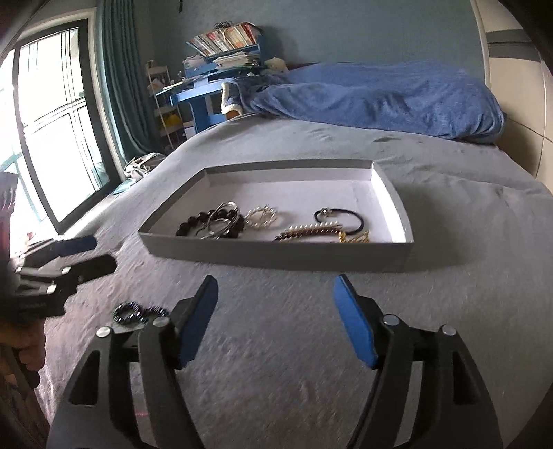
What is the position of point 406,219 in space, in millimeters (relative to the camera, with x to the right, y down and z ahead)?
(127, -7, 175)

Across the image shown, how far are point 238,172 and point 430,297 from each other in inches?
12.84

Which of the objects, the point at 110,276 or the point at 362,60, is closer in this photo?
the point at 110,276

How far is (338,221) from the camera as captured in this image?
0.788 ft

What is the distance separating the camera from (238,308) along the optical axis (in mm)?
167

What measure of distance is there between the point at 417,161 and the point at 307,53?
1481 millimetres

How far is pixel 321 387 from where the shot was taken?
10.5cm

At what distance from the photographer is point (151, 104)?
1.586 meters

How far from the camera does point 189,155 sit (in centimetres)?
55.9

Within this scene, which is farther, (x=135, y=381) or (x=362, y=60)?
(x=362, y=60)

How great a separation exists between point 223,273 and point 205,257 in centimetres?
2.7

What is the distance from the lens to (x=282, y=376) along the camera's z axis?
116mm

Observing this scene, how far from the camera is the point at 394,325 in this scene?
6.7 cm

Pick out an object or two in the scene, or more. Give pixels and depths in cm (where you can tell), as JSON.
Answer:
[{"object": "gold chain", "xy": [356, 239]}, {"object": "shallow grey cardboard tray", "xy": [277, 254], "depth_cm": 18.3}, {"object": "grey bedspread", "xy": [294, 363], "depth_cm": 12.3}]

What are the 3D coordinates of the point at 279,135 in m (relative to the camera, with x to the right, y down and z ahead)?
(0.019, -0.291, 0.636)

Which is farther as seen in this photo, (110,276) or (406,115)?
(406,115)

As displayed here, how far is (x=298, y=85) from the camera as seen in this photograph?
861 millimetres

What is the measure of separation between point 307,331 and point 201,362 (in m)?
0.083
